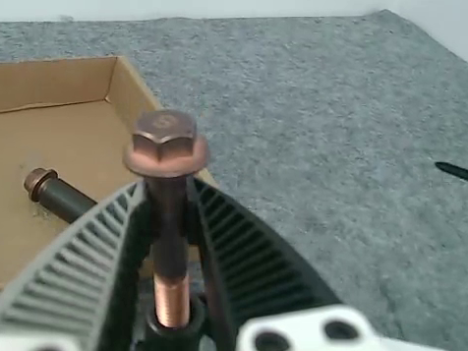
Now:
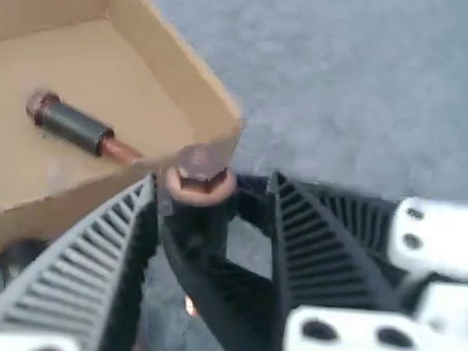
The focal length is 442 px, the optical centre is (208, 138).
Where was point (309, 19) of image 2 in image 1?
[294, 117]
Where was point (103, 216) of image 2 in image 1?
on the gripper
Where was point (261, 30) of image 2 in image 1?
[249, 125]
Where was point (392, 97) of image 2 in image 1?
[367, 201]
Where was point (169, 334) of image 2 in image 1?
out of view
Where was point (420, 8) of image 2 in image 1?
[395, 115]
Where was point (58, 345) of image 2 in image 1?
on the gripper
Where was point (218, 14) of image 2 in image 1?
[211, 106]
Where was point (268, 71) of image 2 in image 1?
[254, 165]
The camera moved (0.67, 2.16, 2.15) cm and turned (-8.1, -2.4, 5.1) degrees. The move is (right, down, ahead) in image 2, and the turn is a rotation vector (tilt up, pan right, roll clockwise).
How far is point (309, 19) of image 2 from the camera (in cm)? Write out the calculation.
Same point in image 1: (294, 117)
Lens distortion: small
Corrected for the turn = (294, 117) rotated by (8.1, 2.4, -5.1) degrees = (310, 44)
Parallax in y = 44 − 19 = 25 px
Pixels from centre = 44 − 138 = -94 px
Depth = (focal length × move down − pixels from centre × move ahead) ÷ parallax = (442 × 2.16 − (-94) × 2.15) ÷ 25 = (954.72 − (-202.1)) ÷ 25 = 1156.82 ÷ 25 = 46.3 cm
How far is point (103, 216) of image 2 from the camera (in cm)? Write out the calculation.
Same point in image 1: it moves with the camera, so can't triangulate
Depth ≈ 10.5 cm
